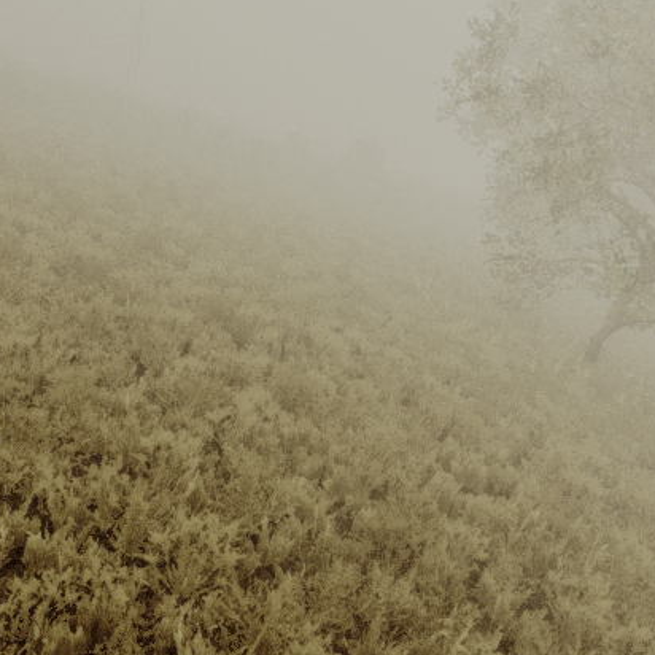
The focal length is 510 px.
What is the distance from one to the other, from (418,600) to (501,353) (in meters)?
7.15

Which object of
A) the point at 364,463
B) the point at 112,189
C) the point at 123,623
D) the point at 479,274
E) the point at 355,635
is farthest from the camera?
the point at 479,274

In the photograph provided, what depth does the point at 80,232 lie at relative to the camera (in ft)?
30.3

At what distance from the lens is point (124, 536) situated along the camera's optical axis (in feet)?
14.0

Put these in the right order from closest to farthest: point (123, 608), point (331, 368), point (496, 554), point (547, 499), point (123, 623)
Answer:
point (123, 623) → point (123, 608) → point (496, 554) → point (547, 499) → point (331, 368)

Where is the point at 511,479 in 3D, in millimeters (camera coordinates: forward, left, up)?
(6529, -2312, -1858)

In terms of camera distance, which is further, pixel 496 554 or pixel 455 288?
pixel 455 288

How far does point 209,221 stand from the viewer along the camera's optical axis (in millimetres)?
12652

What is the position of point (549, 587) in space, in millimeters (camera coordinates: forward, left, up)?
(5432, -2278, -2613)

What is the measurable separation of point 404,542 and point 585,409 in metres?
5.30

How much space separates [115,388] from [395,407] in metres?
3.69

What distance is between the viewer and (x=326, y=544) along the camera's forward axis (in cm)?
511

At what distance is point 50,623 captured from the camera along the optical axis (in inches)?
150

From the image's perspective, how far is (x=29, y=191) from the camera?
34.8ft

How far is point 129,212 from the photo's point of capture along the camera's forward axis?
40.2ft

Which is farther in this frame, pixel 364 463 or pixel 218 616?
pixel 364 463

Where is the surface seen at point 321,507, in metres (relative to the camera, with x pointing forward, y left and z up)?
(5.21, 0.04, -1.73)

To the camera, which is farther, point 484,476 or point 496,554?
point 484,476

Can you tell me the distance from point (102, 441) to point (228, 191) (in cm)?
1454

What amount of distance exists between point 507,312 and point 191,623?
10.7 metres

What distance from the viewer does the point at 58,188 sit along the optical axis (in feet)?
38.6

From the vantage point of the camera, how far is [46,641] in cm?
342

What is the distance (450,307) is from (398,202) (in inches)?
760
